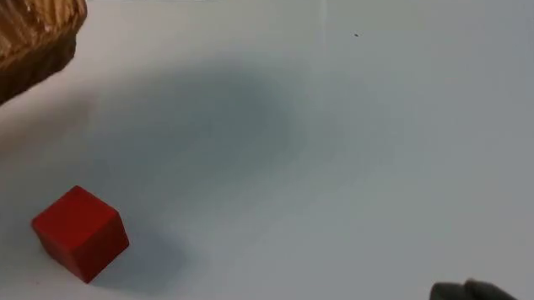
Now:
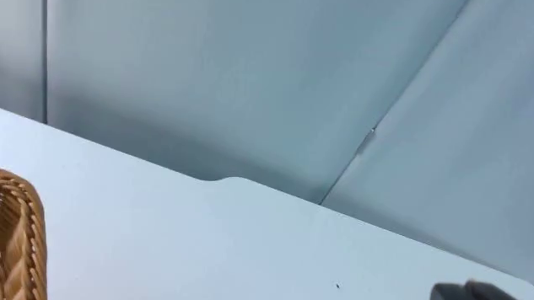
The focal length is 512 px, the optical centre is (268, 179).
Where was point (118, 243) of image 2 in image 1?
[147, 52]
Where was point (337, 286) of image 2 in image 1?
[356, 34]
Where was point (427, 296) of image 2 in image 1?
[447, 20]
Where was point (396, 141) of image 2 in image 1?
out of view
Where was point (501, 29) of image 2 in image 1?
out of view
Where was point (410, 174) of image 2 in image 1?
out of view
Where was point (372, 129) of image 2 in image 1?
out of view
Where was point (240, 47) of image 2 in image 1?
out of view
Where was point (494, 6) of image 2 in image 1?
out of view
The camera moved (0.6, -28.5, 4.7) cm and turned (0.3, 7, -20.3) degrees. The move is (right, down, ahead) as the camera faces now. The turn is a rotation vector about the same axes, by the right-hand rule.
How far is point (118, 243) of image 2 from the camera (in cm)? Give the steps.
In image 1: (147, 52)
Lens distortion: small
With the camera's turn undone = (147, 52) rotated by (-0.3, -7, 20.3) degrees = (134, 5)
Parallax in y = 5 - 243 = -238 px
Pixels from centre = 5 - 179 = -174 px
Depth = (focal length × move down - pixels from centre × move ahead) / parallax = (512 × (-28.5) - (-174) × 4.7) / (-238) = (-14592 - (-817.8)) / (-238) = -13774.2 / (-238) = 57.9 cm
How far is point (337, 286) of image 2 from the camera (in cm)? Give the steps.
In image 1: (356, 34)
Lens distortion: small
With the camera's turn undone = (356, 34) rotated by (-0.3, -7, 20.3) degrees = (337, 67)
Parallax in y = 67 - 286 = -219 px
Pixels from centre = 67 - 179 = -112 px
Depth = (focal length × move down - pixels from centre × move ahead) / parallax = (512 × (-28.5) - (-112) × 4.7) / (-219) = (-14592 - (-526.4)) / (-219) = -14065.6 / (-219) = 64.2 cm
